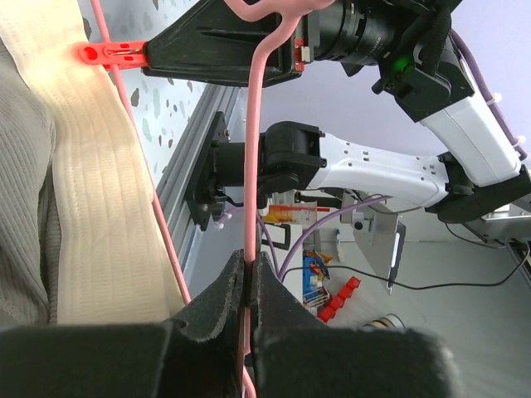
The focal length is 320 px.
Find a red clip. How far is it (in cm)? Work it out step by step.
Position in the image: (126, 54)
Opposite edges: (79, 57), (145, 55)
Apparent span = sqrt((145 - 79)^2 + (57 - 55)^2) = 66 px
True span: about 3.5 cm
Distance from the camera = focal length * true span / apparent span = 320 * 3.5 / 66 = 17.0 cm
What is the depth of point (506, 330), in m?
2.553
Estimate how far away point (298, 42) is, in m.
0.206
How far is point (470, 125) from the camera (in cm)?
33.8
